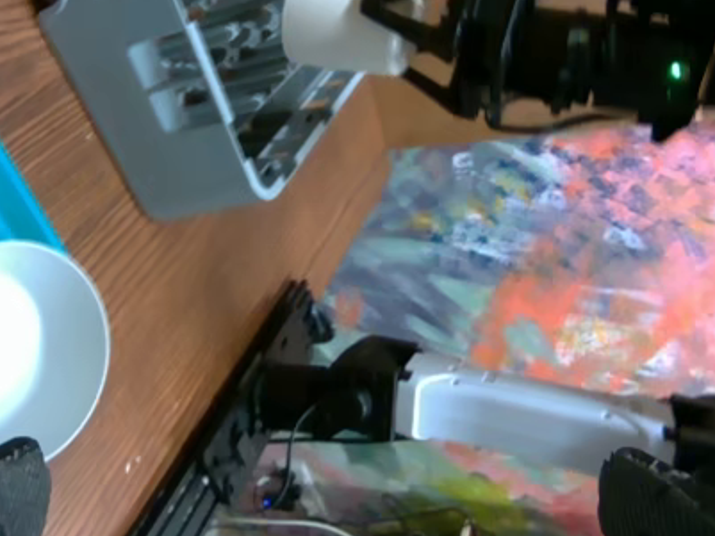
pixel (209, 241) range from camera ... 0.513 metres
pixel (273, 72) range from camera ... 0.535 metres
pixel (362, 467) range from camera ... 1.505 metres
pixel (712, 357) range from camera ... 1.032 metres
pixel (127, 387) range from camera ... 0.416 metres
pixel (427, 266) range from camera ... 1.086 metres
depth at pixel (435, 129) ... 0.916 metres
